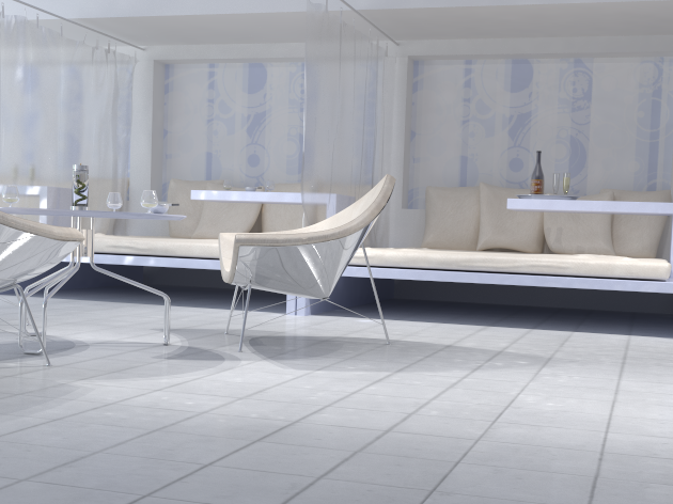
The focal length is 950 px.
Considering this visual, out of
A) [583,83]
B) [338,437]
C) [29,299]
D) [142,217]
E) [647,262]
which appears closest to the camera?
[338,437]

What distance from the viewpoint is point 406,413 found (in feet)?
8.44

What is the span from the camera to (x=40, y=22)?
24.2ft

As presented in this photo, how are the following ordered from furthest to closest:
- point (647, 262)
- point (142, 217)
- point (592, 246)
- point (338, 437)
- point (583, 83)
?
point (583, 83) → point (592, 246) → point (647, 262) → point (142, 217) → point (338, 437)

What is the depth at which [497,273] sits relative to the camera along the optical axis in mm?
5186

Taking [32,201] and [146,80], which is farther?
[146,80]

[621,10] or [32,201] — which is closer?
[621,10]

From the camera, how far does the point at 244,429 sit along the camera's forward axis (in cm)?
230

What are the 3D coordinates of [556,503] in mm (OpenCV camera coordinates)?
(408, 468, 1729)

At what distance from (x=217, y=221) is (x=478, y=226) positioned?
82.3 inches

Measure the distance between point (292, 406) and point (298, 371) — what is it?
0.68 meters

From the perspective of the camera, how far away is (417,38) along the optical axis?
7322 millimetres

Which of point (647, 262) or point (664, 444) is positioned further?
point (647, 262)

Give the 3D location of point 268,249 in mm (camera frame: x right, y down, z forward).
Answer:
(-262, -9, 3690)

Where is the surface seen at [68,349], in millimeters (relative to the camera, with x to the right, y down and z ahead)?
(-1029, 378, 3674)

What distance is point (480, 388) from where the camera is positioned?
3063mm

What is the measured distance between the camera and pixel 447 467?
1984mm

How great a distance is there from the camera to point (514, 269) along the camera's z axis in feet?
16.9

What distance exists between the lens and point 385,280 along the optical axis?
7.15 meters

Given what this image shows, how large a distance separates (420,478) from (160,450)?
1.91 ft

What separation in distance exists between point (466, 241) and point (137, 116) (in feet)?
10.0

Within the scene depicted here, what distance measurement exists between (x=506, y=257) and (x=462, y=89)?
8.63 ft

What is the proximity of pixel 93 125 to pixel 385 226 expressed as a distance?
238 cm
